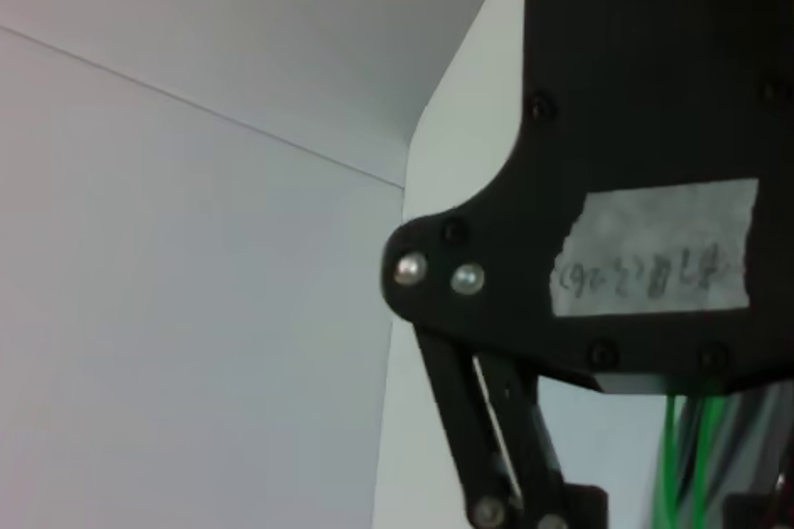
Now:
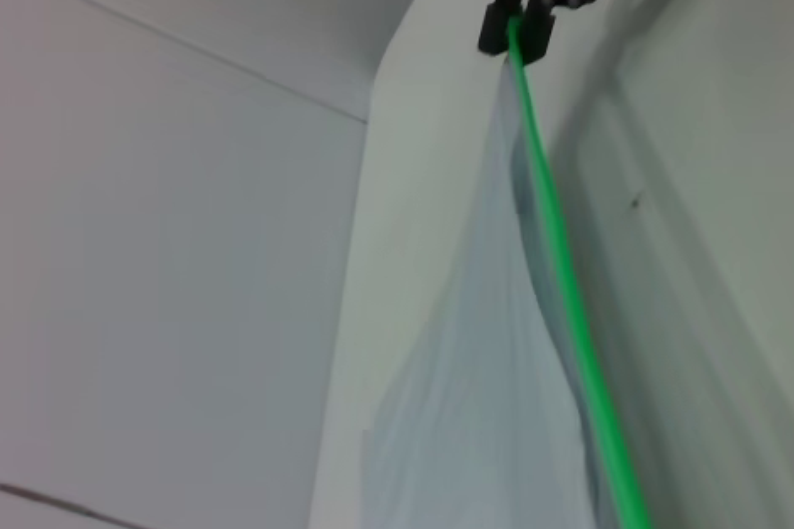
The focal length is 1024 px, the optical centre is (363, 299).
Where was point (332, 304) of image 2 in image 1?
[377, 375]
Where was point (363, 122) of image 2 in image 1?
[399, 187]
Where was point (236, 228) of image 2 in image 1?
[276, 300]
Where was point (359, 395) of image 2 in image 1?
[412, 472]
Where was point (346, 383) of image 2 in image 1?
[396, 459]
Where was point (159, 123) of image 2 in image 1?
[195, 196]
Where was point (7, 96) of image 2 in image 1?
[43, 174]
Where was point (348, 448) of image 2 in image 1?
out of view
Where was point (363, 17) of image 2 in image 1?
[394, 82]
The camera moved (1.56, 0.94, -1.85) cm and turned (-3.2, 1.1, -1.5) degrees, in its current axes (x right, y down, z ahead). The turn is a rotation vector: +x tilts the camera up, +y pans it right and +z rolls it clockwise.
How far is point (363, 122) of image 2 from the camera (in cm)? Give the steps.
In image 1: (399, 187)
Lens distortion: small
Without the rotation = (399, 187) rotated by (3.2, -1.1, 1.5) degrees = (383, 130)
Shift in x = 383 - 363 = 20 px
Pixels from centre = 383 - 363 = 20 px
Depth = (focal length · move right - pixels from centre · move ahead) / shift = (1024 · 1.56 - 20 · (-1.85)) / 20 = (1597.44 - (-37)) / 20 = 1634.44 / 20 = 81.7 cm
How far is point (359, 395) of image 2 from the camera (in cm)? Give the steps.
In image 1: (412, 472)
Lens distortion: small
Without the rotation = (412, 472) rotated by (3.2, -1.1, 1.5) degrees = (388, 415)
Shift in x = 388 - 359 = 29 px
Pixels from centre = 388 - 363 = 25 px
Depth = (focal length · move right - pixels from centre · move ahead) / shift = (1024 · 1.56 - 25 · (-1.85)) / 29 = (1597.44 - (-46.25)) / 29 = 1643.69 / 29 = 56.7 cm
